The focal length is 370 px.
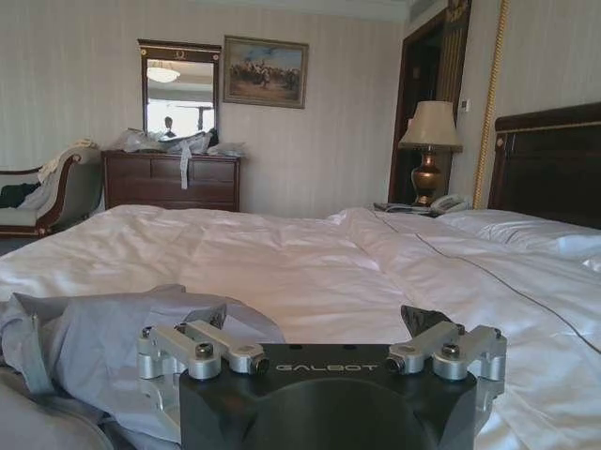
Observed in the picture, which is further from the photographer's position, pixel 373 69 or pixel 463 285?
pixel 373 69

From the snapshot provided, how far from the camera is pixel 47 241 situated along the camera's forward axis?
43.81 inches

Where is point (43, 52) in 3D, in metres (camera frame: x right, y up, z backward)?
(-2.328, 1.620, -3.354)

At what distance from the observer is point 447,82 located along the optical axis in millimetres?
2784

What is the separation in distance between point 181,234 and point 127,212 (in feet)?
1.630

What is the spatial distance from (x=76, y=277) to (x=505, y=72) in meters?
2.424

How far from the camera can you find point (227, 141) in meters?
3.696

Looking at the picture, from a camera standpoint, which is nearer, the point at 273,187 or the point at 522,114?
the point at 522,114

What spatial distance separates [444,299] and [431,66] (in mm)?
3496

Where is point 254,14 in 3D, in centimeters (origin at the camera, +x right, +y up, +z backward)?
(-39.7, 204.2, -349.2)

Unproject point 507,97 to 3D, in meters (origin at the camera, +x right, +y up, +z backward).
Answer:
(1.241, 0.764, -2.143)

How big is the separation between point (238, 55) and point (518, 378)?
3.667m

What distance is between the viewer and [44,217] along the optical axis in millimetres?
2903

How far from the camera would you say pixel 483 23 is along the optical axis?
94.48 inches

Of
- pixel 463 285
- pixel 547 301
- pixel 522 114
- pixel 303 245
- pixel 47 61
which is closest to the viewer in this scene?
pixel 547 301

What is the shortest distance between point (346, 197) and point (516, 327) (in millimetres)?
3391

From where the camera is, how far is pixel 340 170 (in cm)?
388.4

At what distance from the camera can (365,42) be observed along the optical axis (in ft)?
11.999

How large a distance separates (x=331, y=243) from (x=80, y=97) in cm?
331.3

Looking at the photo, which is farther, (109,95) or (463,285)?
(109,95)

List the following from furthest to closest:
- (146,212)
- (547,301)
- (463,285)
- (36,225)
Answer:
(36,225) > (146,212) > (463,285) > (547,301)

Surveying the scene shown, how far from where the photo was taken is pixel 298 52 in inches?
141.57

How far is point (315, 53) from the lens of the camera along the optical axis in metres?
3.627
